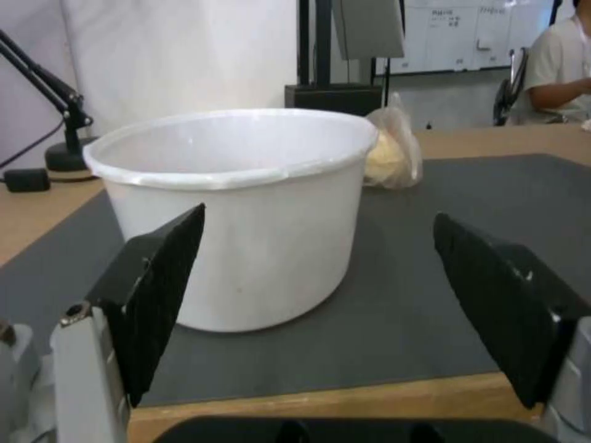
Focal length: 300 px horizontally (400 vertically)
Which one is more in the foreground, pixel column 351, row 263 or pixel column 301, row 252?
[A] pixel column 301, row 252
[B] pixel column 351, row 263
=> A
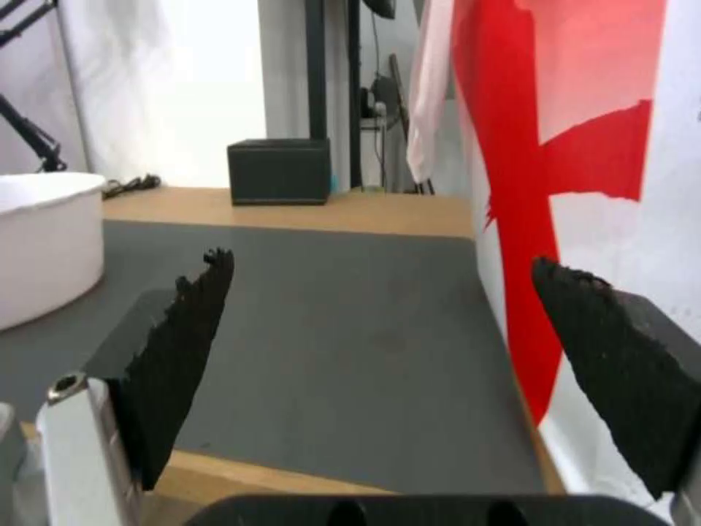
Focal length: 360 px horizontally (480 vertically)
Which one is more in the foreground, pixel column 319, row 415 or pixel column 149, row 204?
[A] pixel column 319, row 415
[B] pixel column 149, row 204
=> A
